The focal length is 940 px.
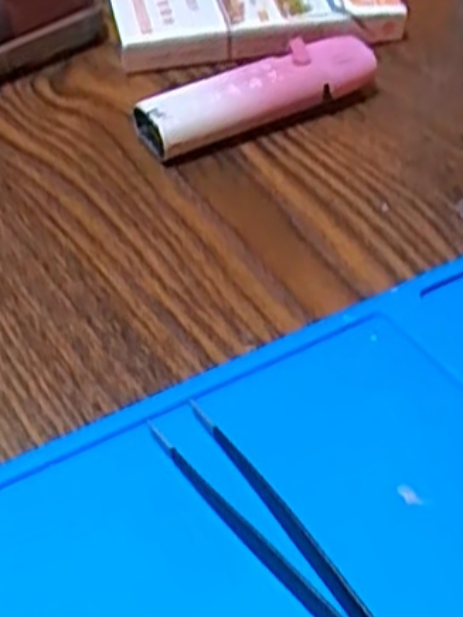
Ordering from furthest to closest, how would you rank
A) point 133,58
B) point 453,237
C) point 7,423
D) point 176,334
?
point 133,58
point 453,237
point 176,334
point 7,423

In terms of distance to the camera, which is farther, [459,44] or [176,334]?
[459,44]

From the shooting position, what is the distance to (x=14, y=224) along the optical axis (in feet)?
0.98

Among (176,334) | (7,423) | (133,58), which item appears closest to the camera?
(7,423)

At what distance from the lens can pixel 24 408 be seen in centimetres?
24.3

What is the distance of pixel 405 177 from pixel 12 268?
128 millimetres

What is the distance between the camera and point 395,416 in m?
0.24

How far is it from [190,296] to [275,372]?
41 millimetres

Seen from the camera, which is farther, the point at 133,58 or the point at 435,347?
the point at 133,58

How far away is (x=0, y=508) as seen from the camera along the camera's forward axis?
0.22 m

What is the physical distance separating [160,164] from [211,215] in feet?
0.10

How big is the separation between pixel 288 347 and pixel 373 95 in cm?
13.0

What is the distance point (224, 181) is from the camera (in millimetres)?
316

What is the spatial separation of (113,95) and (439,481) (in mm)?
197

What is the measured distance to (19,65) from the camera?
0.36m

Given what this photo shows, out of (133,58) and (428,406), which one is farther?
(133,58)

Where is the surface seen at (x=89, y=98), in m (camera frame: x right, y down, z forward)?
(-0.051, -0.074, 0.351)

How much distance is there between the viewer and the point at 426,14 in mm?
399

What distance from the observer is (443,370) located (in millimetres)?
251

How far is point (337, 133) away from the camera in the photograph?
1.103ft

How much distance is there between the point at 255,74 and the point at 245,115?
0.053 ft

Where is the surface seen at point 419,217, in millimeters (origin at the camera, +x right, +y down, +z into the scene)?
(57, -26, 302)

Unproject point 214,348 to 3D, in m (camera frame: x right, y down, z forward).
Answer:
(-0.005, 0.011, 0.262)
